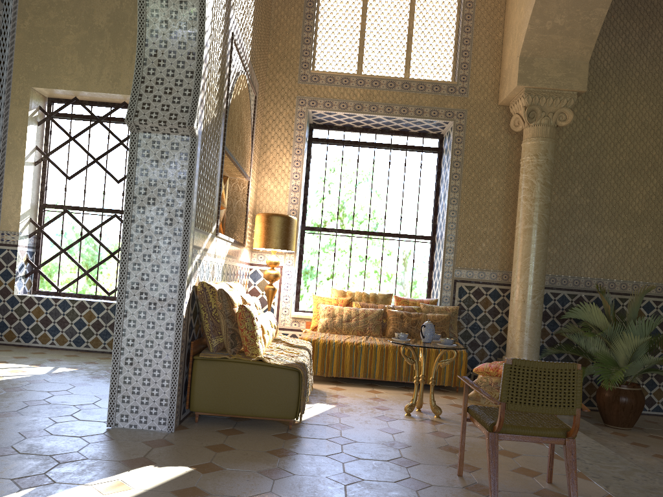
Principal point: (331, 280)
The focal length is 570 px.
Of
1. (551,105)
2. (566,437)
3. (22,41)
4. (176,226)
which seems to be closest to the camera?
(566,437)

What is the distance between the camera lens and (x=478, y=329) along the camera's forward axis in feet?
36.1

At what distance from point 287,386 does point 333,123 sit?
703 cm

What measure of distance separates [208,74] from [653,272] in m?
9.13

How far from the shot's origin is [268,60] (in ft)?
36.1

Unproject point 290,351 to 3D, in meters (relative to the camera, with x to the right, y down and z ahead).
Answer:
(-0.53, 0.93, 7.45)

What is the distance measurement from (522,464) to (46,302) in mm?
9110

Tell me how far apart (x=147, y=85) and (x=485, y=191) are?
7043mm

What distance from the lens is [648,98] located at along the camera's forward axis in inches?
434

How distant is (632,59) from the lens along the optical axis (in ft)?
36.2

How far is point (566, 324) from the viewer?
11013mm

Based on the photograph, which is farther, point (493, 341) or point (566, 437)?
point (493, 341)

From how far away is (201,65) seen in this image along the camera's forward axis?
19.5 feet

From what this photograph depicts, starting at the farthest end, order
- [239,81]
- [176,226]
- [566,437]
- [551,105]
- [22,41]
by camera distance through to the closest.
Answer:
[22,41], [551,105], [239,81], [176,226], [566,437]

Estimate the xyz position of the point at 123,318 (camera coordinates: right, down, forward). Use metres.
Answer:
(-2.16, 0.39, 5.97)

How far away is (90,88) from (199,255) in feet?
20.8

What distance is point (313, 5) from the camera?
433 inches

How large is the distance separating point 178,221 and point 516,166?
7.37 metres

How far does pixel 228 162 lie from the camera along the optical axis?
27.5 ft

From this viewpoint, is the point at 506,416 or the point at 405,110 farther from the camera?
the point at 405,110

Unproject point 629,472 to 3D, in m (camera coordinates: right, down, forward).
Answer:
(3.06, 1.97, 5.89)

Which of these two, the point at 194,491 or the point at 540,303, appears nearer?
the point at 194,491

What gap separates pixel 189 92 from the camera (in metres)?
5.93
